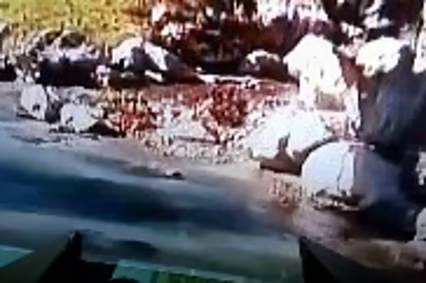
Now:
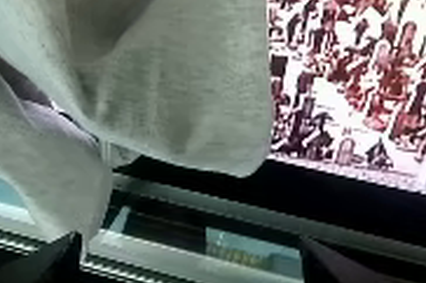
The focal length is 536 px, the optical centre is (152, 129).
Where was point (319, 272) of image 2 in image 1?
on the gripper
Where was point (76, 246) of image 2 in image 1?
on the gripper
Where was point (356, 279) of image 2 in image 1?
on the gripper
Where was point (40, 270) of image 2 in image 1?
on the gripper
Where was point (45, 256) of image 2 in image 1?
on the gripper
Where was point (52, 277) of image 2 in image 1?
on the gripper
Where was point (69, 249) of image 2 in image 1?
on the gripper
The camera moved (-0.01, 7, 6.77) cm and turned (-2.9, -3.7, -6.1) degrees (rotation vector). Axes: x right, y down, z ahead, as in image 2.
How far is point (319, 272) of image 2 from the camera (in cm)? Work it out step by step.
Match in image 1: it moves with the camera, so can't triangulate
Estimated depth ≈ 17.0 cm
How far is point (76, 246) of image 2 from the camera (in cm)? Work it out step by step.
Match in image 1: it moves with the camera, so can't triangulate
Estimated depth ≈ 19.0 cm
